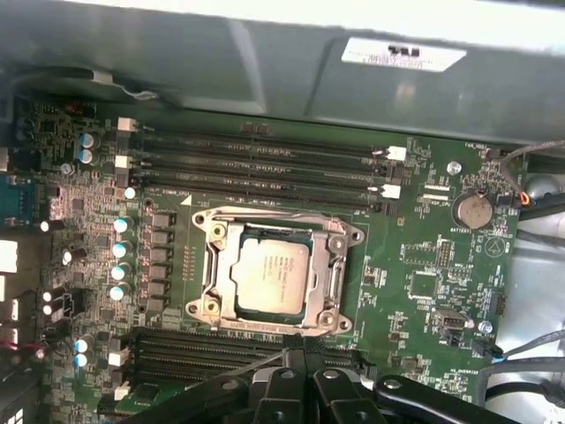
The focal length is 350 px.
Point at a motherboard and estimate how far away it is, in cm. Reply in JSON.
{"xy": [214, 234], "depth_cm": 20.8}
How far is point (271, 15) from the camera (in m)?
0.058
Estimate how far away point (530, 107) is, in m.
0.129
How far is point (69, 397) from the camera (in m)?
0.228
